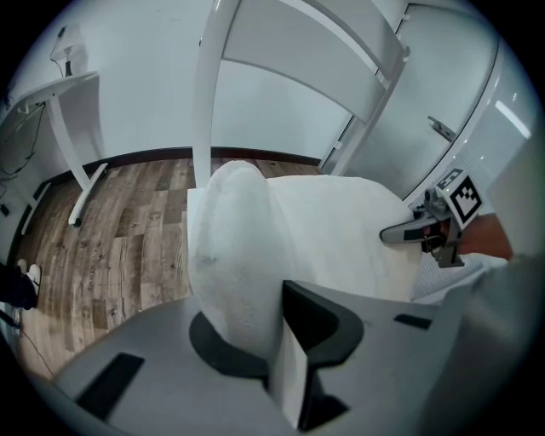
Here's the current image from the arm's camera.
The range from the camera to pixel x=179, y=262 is 19.6 in.
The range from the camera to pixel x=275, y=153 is 48.7 in.
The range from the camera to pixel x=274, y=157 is 49.9 in.
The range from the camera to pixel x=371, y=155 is 39.4 in.
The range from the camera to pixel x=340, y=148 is 50.3 in.
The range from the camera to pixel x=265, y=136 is 42.3 in.
